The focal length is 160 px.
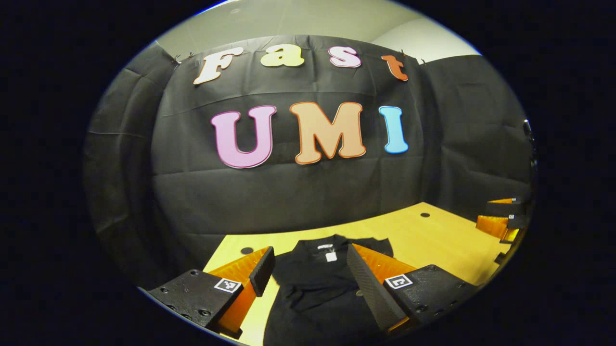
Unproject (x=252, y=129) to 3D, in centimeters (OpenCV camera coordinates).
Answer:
(-24.1, -22.3, 60.3)

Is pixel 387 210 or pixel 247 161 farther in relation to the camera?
pixel 387 210

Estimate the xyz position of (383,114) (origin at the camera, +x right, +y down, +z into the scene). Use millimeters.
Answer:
(367, -332, 620)

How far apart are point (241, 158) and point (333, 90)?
550 mm

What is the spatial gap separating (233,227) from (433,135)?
114.9cm

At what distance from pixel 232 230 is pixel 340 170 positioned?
1.935 feet

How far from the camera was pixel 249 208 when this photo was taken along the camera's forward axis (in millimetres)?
617

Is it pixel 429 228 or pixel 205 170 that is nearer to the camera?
pixel 429 228

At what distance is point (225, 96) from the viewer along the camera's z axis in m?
0.57

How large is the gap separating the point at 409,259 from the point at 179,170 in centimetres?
101.2

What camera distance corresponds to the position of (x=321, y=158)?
648 mm

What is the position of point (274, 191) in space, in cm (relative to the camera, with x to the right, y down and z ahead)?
(-14.2, 8.0, 63.1)

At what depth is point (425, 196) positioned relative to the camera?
70.5 cm

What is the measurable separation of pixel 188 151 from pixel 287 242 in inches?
25.65

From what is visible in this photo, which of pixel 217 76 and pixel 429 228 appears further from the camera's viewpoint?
pixel 217 76

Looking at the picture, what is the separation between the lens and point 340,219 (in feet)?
2.24

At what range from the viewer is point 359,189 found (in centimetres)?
68.2

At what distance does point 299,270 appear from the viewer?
0.34 metres

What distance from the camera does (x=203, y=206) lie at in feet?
1.89

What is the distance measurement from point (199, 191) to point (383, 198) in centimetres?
89.4

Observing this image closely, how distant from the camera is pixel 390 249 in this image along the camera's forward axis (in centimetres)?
36.4
